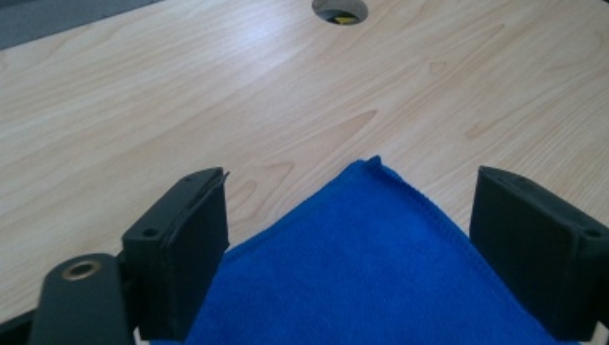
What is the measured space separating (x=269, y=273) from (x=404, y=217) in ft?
0.258

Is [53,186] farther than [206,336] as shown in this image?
Yes

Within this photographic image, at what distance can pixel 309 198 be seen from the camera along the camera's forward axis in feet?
0.621

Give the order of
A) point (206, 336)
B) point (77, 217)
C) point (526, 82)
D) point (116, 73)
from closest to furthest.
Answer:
point (206, 336), point (77, 217), point (116, 73), point (526, 82)

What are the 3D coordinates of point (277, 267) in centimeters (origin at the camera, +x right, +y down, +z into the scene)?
(-1.3, 4.5, 16.5)

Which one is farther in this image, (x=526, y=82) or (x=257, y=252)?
(x=526, y=82)

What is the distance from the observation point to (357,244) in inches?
6.97

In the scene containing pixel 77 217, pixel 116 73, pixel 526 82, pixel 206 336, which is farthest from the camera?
pixel 526 82

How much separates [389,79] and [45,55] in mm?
239

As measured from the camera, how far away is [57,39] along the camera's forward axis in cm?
24.6

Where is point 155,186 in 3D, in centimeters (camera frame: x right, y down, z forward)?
(-8.1, 0.8, 19.0)

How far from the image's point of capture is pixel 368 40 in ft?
0.906

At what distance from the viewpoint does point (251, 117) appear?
222 millimetres

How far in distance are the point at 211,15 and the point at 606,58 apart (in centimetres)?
33.8

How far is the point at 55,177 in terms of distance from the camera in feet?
0.618

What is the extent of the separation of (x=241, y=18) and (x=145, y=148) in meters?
0.139

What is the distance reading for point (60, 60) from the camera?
235mm

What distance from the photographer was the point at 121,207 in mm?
182

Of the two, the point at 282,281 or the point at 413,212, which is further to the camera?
the point at 413,212

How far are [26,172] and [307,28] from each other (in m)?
0.212

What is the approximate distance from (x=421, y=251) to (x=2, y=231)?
0.207m

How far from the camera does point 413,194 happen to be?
193mm

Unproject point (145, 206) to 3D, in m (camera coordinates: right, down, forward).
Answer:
(-0.083, 0.018, 0.183)
